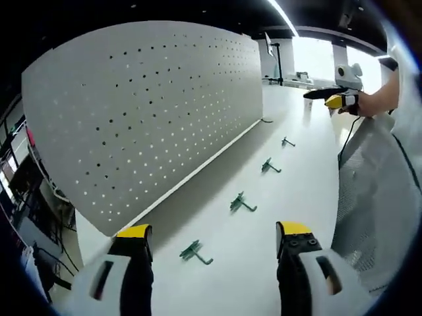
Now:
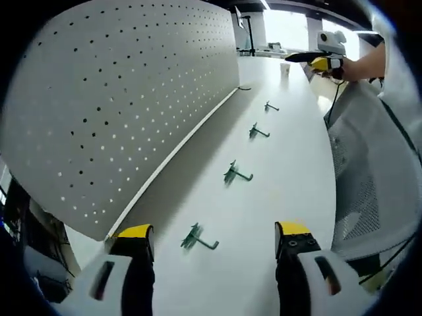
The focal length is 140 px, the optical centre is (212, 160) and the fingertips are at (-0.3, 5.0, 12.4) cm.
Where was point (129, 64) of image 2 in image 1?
[157, 80]
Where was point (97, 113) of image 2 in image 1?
[123, 118]
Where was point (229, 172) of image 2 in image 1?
[236, 200]
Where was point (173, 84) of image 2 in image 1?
[196, 105]
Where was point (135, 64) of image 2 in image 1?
[163, 80]
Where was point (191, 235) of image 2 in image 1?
[190, 248]
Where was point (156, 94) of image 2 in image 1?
[180, 114]
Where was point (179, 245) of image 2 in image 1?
[178, 255]
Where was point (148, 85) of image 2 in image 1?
[173, 102]
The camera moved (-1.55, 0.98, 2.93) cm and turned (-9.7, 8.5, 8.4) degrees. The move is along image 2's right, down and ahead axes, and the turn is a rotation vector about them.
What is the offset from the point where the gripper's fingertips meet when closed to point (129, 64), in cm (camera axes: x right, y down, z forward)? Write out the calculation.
In image 1: (157, 80)
Lens distortion: too large to triangulate
Estimated depth ≈ 14.8 cm
Right of the camera ≈ -12.9 cm
Down from the camera ≈ -14.8 cm
From the fingertips = (right, down, depth) - fingertips = (-12.9, -14.8, 14.8) - (-0.3, 5.0, 12.4) = (-12.6, -19.8, 2.4) cm
Between the fingers? no
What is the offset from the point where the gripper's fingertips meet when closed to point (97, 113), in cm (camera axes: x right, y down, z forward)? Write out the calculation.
In image 1: (123, 118)
Lens distortion: too large to triangulate
Estimated depth ≈ 13.6 cm
Right of the camera ≈ -15.9 cm
Down from the camera ≈ -6.5 cm
From the fingertips = (right, down, depth) - fingertips = (-15.9, -6.5, 13.6) - (-0.3, 5.0, 12.4) = (-15.6, -11.5, 1.2) cm
Between the fingers? no
